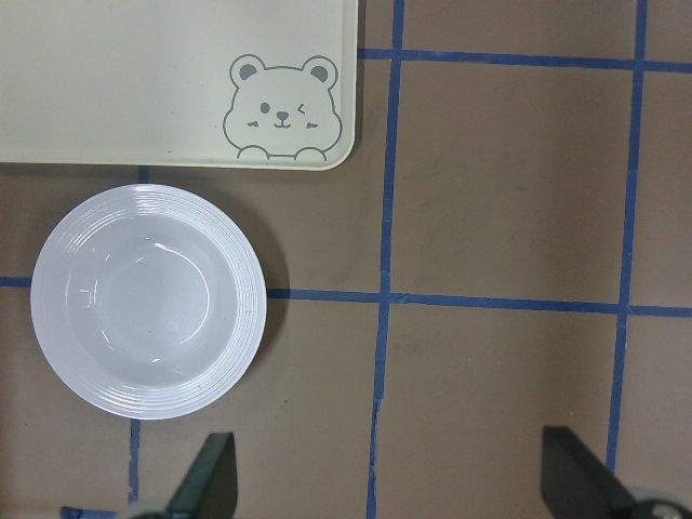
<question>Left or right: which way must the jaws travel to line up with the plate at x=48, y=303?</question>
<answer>Left.</answer>
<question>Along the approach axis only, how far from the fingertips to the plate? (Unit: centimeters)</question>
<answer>Approx. 31.5 cm.</answer>
